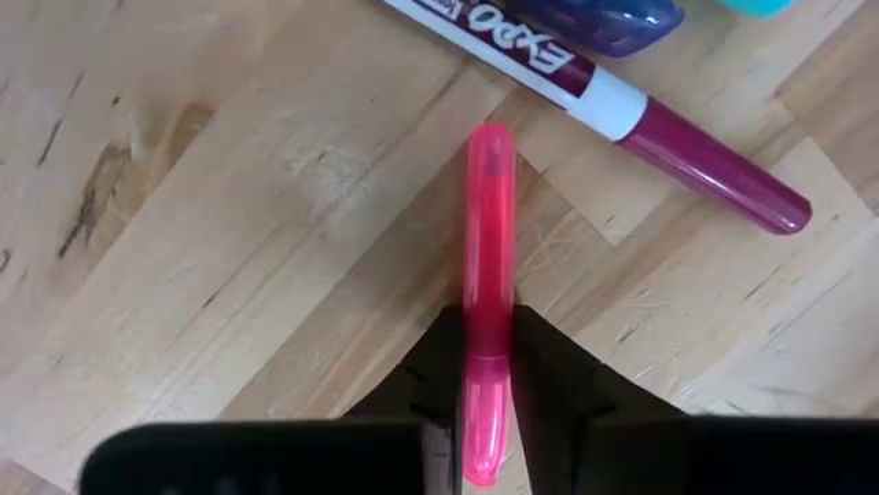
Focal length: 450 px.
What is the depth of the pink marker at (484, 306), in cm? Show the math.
Actual span ≈ 1.1 cm
Edge pixels: (464, 306), (512, 306)
Span in pixels = 512 - 464 = 48 px
Distance = focal length * actual span / span in pixels = 450 * 1.1 / 48 = 10.3 cm
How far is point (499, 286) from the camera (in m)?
0.10
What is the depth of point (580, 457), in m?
0.06
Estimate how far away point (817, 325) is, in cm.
11.6
